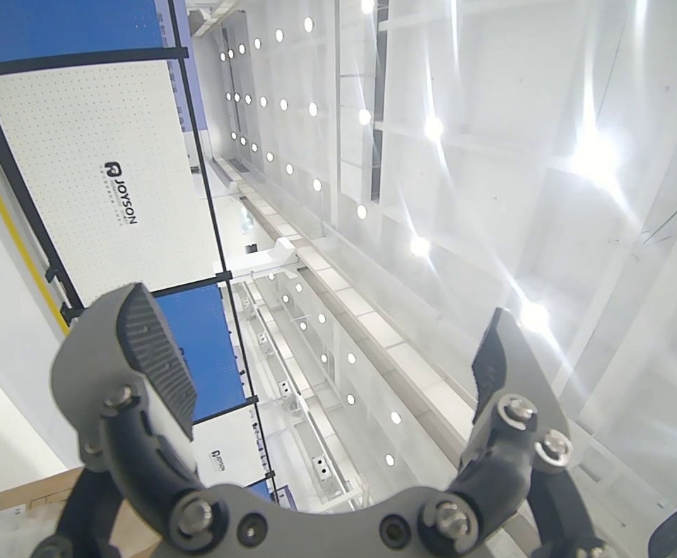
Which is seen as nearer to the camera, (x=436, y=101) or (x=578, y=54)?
(x=578, y=54)

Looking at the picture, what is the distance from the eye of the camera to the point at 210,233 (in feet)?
7.716

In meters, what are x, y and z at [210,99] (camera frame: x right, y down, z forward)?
(-3.423, -4.793, 8.935)

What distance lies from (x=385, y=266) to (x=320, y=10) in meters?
4.391

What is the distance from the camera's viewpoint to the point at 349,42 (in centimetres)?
536.5

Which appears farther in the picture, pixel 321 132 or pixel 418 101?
pixel 321 132

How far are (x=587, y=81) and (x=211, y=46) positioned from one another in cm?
859.0

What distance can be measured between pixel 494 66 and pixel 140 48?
3591mm

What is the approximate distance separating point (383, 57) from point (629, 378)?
503.6cm

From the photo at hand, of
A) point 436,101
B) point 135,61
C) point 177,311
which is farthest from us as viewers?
point 436,101

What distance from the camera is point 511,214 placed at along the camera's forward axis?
4.178m

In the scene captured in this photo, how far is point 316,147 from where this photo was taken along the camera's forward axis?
22.787ft

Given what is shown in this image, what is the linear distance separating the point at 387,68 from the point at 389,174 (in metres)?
1.508

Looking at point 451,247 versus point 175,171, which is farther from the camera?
point 451,247

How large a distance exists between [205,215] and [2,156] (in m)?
1.115

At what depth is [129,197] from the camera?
2.011 m

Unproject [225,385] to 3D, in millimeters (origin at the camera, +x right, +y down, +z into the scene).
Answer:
(-1035, 983, 3027)

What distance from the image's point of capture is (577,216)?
11.706 ft

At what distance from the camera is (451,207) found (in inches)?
192.74

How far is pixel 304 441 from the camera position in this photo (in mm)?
6545

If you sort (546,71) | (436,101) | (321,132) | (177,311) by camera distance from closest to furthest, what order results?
(177,311)
(546,71)
(436,101)
(321,132)

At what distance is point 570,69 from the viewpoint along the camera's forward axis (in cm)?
321.0

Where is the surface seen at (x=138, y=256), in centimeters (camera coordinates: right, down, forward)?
(-133.1, -15.1, 217.2)
